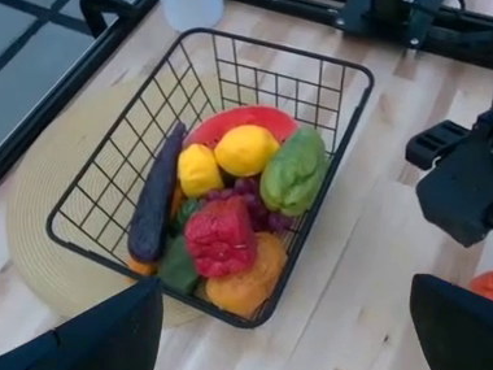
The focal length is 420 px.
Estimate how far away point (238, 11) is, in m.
0.663
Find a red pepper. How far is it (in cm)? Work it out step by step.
Location: (219, 233)
Endpoints: (210, 203), (229, 273)
Apparent span = sqrt((229 - 210)^2 + (273 - 203)^2) = 73 px
Real span ≈ 6.8 cm
Depth = focal length * real span / apparent span = 420 * 6.8 / 73 = 39.1 cm
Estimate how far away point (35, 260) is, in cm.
50.1
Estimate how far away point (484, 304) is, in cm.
8.6
